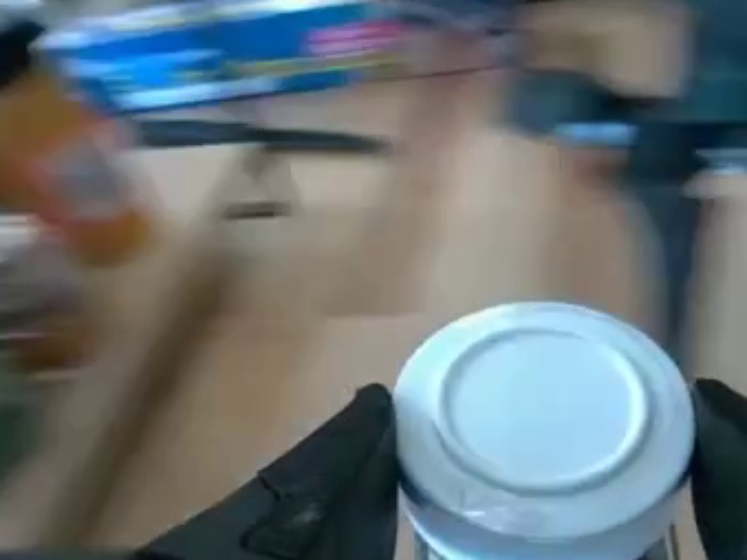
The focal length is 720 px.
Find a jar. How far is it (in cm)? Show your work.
Location: (543, 395)
Edges: (404, 492), (677, 492)
Span in pixels = 677 - 404 = 273 px
Physical span ≈ 3.3 cm
Depth = focal length × physical span / span in pixels = 720 × 3.3 / 273 = 8.7 cm
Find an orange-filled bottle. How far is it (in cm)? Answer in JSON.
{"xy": [42, 146], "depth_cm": 28.7}
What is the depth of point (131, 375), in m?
0.301
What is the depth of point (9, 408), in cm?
24.5
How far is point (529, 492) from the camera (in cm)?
8.6
